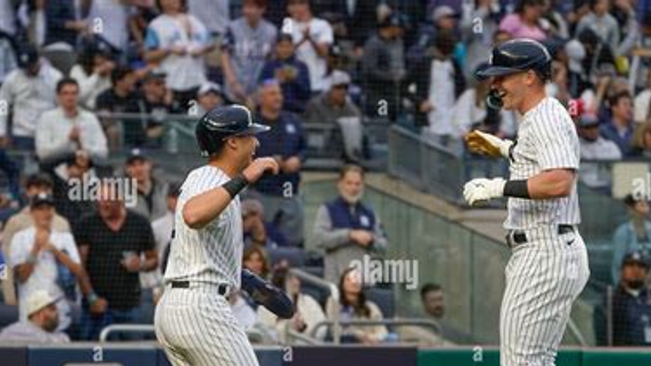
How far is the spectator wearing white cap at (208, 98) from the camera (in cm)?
1696.9
